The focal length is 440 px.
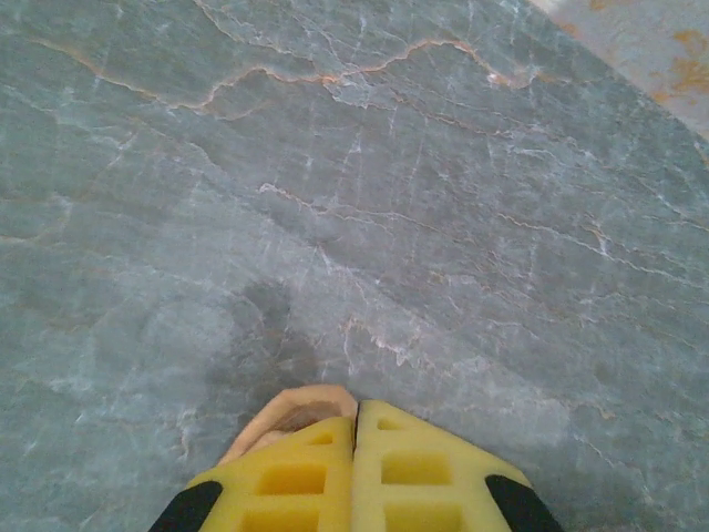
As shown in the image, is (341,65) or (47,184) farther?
(341,65)

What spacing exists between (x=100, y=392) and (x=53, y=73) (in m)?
0.149

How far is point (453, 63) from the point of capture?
0.242m

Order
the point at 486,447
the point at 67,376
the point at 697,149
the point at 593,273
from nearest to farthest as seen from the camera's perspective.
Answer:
the point at 67,376, the point at 486,447, the point at 593,273, the point at 697,149

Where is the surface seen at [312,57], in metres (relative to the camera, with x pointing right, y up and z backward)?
(-0.019, 0.110, -0.226)

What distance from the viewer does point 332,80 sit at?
0.228 meters

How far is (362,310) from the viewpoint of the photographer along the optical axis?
221 mm

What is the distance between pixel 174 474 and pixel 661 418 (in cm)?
26.6

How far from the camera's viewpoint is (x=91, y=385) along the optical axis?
0.635ft

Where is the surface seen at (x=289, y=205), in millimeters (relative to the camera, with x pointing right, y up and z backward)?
(-30, 31, -218)

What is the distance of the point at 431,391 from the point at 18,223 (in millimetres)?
210

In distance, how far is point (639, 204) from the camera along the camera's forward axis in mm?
259

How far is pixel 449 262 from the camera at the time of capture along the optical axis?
0.761ft

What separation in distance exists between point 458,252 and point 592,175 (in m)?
0.098

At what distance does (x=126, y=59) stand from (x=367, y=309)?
0.554ft

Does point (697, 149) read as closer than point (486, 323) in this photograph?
No

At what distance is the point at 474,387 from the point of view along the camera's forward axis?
0.751 ft

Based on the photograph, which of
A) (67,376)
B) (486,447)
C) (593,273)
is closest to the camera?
(67,376)

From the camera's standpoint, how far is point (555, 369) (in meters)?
0.239

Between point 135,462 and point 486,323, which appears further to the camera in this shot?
point 486,323

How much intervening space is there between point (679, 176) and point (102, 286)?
1.084 feet

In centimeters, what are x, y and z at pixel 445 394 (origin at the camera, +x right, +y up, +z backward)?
(5.0, -6.6, -22.5)

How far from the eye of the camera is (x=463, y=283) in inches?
9.15
